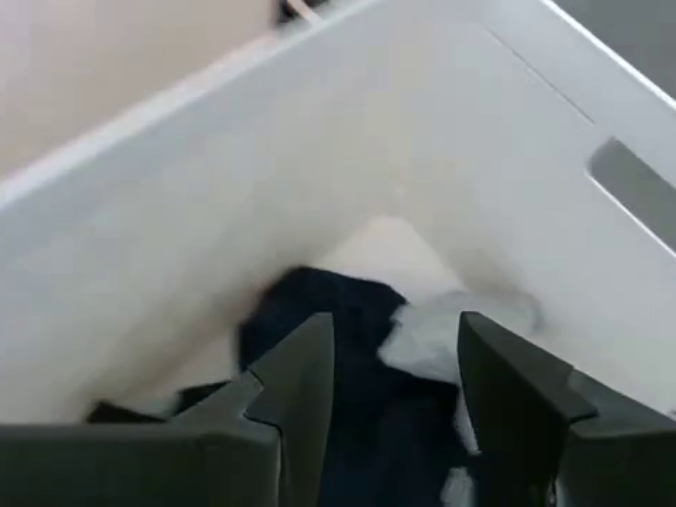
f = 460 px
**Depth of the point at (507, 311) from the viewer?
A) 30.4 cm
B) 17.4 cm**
A

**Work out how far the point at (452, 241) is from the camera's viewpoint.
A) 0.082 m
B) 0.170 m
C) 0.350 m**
C

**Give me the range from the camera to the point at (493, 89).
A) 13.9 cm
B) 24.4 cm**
B

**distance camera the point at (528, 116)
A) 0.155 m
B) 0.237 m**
B

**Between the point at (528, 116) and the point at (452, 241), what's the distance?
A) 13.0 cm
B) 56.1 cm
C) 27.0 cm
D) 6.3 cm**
A

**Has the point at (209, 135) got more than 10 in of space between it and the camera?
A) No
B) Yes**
A

